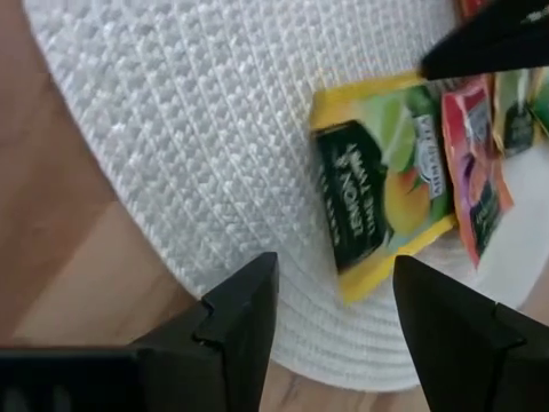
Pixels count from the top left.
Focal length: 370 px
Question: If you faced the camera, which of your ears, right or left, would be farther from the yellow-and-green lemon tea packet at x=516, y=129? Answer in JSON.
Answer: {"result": "right"}

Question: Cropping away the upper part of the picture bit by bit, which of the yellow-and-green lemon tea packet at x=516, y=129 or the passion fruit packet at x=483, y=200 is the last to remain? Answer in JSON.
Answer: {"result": "the passion fruit packet"}

